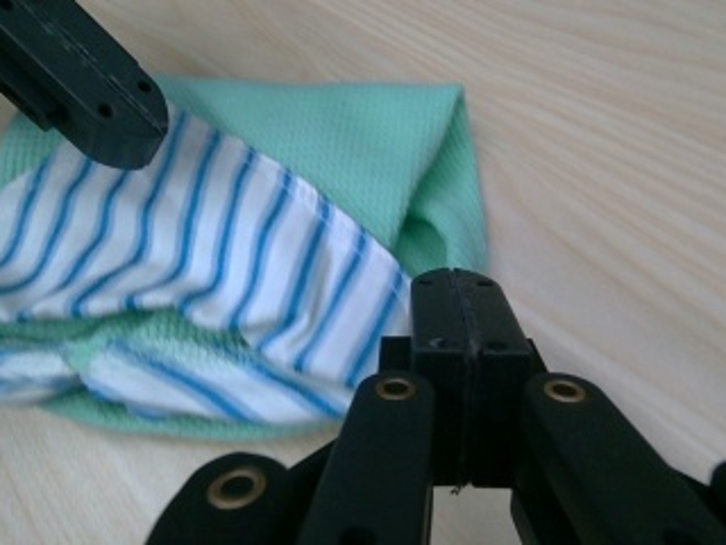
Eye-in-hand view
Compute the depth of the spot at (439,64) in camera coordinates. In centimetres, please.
21.0 centimetres
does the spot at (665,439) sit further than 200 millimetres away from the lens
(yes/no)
no
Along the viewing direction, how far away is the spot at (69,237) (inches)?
6.3 inches
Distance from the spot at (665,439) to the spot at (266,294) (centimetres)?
11.7 centimetres
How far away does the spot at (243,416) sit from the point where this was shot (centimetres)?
13.8 centimetres
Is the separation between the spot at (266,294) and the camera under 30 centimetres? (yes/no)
yes
